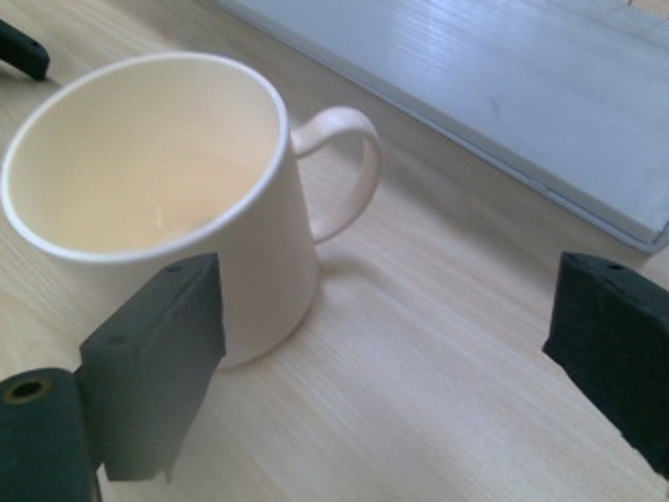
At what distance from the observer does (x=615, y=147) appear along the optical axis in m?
0.22

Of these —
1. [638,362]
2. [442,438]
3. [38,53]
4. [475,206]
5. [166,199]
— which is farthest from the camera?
[38,53]

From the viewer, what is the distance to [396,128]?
25.4 cm

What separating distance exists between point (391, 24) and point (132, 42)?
17.6 cm

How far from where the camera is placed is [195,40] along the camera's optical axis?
1.014 feet

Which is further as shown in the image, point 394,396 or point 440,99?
point 440,99

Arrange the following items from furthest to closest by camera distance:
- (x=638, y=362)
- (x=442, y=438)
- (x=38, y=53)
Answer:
(x=38, y=53) > (x=442, y=438) > (x=638, y=362)

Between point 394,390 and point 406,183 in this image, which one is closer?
point 394,390

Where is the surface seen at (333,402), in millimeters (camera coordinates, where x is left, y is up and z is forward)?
(0, -60, 179)

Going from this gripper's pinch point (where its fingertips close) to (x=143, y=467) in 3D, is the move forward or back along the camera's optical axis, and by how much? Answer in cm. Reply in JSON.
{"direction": "back", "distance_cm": 4.6}

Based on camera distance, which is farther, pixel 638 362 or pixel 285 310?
pixel 285 310

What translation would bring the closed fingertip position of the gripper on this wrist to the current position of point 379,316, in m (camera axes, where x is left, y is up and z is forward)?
(-0.008, -0.022, 0.084)

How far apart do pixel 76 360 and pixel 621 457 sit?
21.9 cm

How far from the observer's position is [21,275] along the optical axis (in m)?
0.22

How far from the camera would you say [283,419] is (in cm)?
17.7

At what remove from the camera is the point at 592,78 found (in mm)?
245

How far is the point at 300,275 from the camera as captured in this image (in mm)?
172

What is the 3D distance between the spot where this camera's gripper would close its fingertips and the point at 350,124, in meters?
0.06

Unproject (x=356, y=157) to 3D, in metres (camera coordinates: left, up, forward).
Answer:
(-0.012, 0.050, 0.245)

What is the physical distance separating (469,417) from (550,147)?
13.5 centimetres

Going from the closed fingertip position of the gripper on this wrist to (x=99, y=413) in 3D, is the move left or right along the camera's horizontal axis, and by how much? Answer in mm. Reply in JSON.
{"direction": "left", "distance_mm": 45}

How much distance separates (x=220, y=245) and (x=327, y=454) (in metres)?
0.10

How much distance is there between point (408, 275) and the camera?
0.21 metres

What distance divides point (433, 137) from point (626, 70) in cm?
11.4

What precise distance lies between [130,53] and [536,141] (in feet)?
0.86

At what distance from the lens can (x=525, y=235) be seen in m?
0.21

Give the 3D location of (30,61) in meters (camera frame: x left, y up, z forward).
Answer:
(0.188, 0.117, 0.284)
